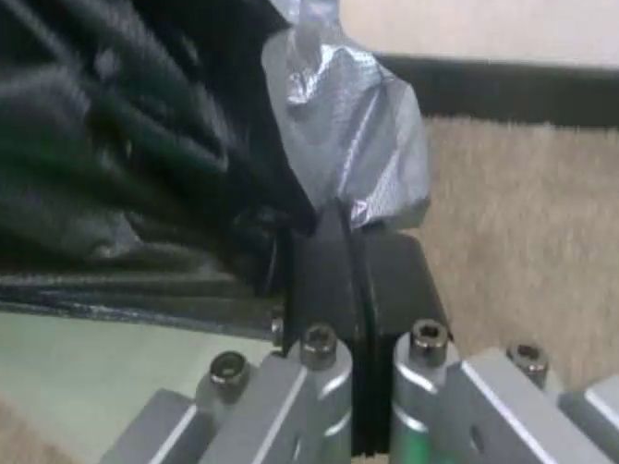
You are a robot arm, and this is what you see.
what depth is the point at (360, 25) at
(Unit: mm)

461 millimeters

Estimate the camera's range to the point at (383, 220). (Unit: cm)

13.6 centimeters

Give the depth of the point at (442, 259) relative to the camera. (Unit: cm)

41.7 centimeters

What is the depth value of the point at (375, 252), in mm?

122 millimeters

